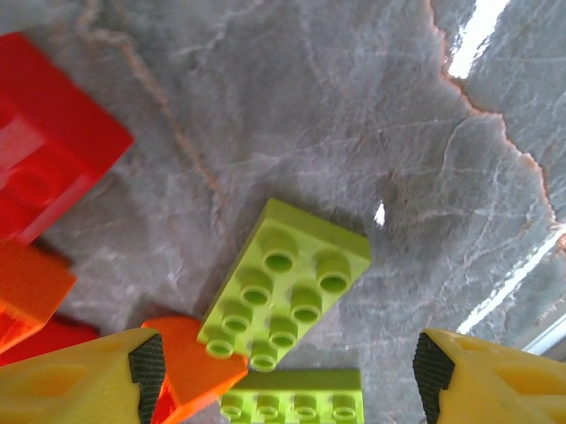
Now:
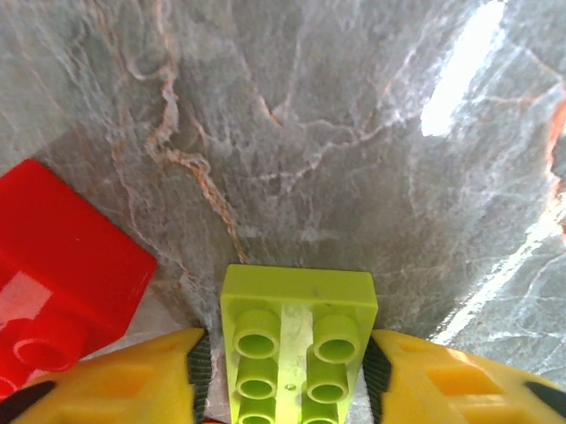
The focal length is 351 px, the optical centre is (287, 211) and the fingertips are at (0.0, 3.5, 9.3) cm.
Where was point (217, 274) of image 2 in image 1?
[163, 157]
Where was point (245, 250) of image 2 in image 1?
[181, 130]
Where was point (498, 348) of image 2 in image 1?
[430, 229]
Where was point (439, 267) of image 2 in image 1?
[354, 138]
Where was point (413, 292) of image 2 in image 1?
[337, 168]
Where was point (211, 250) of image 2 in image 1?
[153, 131]
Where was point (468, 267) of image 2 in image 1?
[381, 137]
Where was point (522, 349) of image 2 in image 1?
[453, 229]
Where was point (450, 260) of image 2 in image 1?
[362, 130]
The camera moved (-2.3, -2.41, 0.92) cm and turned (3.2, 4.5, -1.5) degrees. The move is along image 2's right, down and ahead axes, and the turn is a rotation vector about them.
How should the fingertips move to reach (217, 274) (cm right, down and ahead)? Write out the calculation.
Same point in image 1: (163, 157)
Lens distortion: small
With the camera's turn undone = (163, 157) rotated by (-3.2, -4.5, 1.5) degrees = (133, 172)
Disparity in y = 172 - 274 = -102 px
Pixels from centre = 172 - 211 = -39 px
Depth = (focal length * move down - pixels from centre * move ahead) / disparity = (351 * (-2.41) - (-39) * 0.92) / (-102) = (-845.91 - (-35.88)) / (-102) = -810.03 / (-102) = 7.9 cm
Right of the camera = (x - centre x) * depth / focal length = (217 - 287) * 7.9 / 351 = -1.6 cm
Down from the camera = (y - centre y) * depth / focal length = (274 - 211) * 7.9 / 351 = 1.4 cm
From the fingertips = (right, down, depth) - fingertips = (-1.6, 1.4, 7.9) - (0.0, 3.5, 9.3) = (-1.6, -2.1, -1.4) cm
If I closed now, would that point be between the fingertips? no
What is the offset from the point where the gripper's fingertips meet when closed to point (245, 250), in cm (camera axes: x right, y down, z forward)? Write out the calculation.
Same point in image 1: (181, 130)
Lens distortion: small
With the camera's turn undone = (181, 130) rotated by (-3.2, -4.5, 1.5) degrees = (154, 145)
Disparity in y = 145 - 250 = -105 px
Pixels from centre = 145 - 211 = -66 px
Depth = (focal length * move down - pixels from centre * move ahead) / disparity = (351 * (-2.41) - (-66) * 0.92) / (-105) = (-845.91 - (-60.72)) / (-105) = -785.19 / (-105) = 7.5 cm
Right of the camera = (x - centre x) * depth / focal length = (245 - 287) * 7.5 / 351 = -0.9 cm
Down from the camera = (y - centre y) * depth / focal length = (250 - 211) * 7.5 / 351 = 0.8 cm
From the fingertips = (right, down, depth) - fingertips = (-0.9, 0.8, 7.5) - (0.0, 3.5, 9.3) = (-0.9, -2.7, -1.8) cm
If I closed now, would that point be between the fingertips? no
